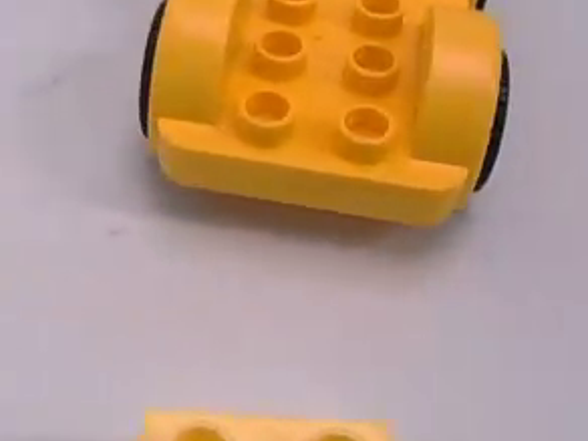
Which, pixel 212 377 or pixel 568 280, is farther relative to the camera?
pixel 568 280

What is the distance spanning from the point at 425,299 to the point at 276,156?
3.7 cm

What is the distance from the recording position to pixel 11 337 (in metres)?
0.124

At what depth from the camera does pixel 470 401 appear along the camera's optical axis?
0.418 ft

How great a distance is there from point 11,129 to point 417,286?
0.084 metres

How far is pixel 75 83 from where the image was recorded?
16.1 centimetres

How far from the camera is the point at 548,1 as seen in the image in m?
0.197

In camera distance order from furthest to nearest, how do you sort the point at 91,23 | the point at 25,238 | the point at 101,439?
the point at 91,23 > the point at 25,238 > the point at 101,439

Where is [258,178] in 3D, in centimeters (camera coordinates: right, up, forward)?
(-0.6, 0.7, 13.0)

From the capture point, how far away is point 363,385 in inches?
4.99

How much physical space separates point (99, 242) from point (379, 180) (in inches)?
1.97

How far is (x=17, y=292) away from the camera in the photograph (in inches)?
5.08

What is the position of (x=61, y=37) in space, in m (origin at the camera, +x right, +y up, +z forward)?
(-0.051, 0.040, 0.170)

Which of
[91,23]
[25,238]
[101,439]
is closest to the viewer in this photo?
[101,439]

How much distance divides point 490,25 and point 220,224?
57mm

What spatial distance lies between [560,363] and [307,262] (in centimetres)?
4.6

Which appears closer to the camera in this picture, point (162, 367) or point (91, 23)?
point (162, 367)

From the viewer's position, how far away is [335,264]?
0.462ft

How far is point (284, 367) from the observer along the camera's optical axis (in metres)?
0.127

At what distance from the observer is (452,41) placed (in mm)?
129

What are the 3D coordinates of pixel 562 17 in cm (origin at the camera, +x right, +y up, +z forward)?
(6.3, 4.8, 19.4)

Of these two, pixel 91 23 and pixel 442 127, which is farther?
pixel 91 23
